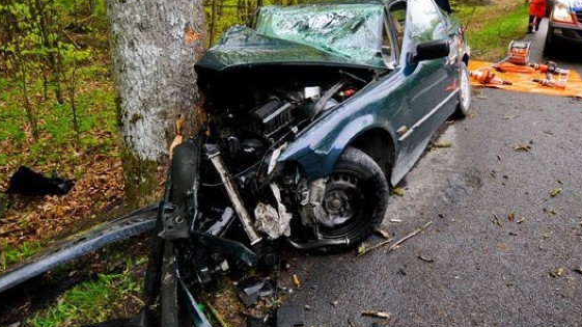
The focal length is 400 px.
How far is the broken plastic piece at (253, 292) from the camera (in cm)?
252.9
